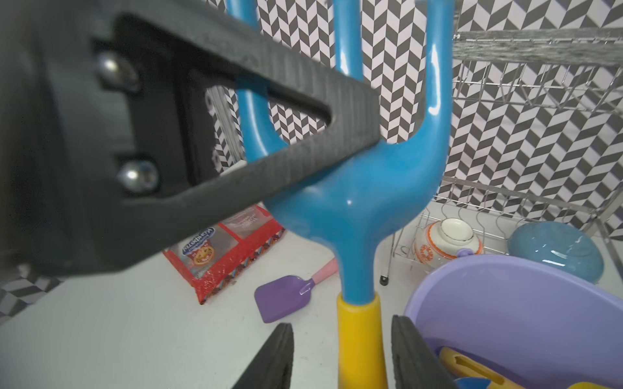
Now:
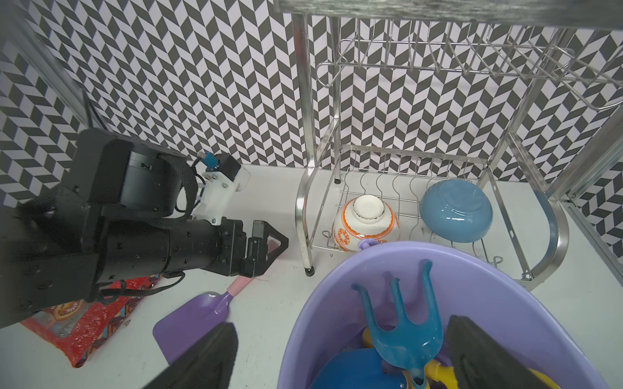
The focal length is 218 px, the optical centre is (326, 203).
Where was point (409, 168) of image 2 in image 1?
[492, 207]
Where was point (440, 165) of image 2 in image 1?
[530, 210]
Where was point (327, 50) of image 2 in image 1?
hidden
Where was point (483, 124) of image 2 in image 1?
[592, 172]
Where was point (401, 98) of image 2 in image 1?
[495, 137]
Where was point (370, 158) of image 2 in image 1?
[450, 190]
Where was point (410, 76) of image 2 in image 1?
[508, 117]
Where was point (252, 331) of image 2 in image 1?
[330, 319]
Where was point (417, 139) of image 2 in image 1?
[506, 178]
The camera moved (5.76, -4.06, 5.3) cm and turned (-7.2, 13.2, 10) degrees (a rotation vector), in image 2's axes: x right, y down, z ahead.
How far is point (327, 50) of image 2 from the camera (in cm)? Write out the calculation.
Same point in image 1: hidden, so can't triangulate
Depth by eye ≈ 40.8 cm
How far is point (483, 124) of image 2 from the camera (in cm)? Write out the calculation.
Same point in image 1: (592, 172)
Lens distortion: small
With the camera's turn undone = (592, 172) rotated by (7.2, -13.2, -10) degrees = (490, 118)
Disparity in x = 490 − 483 = 7 px, too small to triangulate
Depth by eye ≈ 45.7 cm
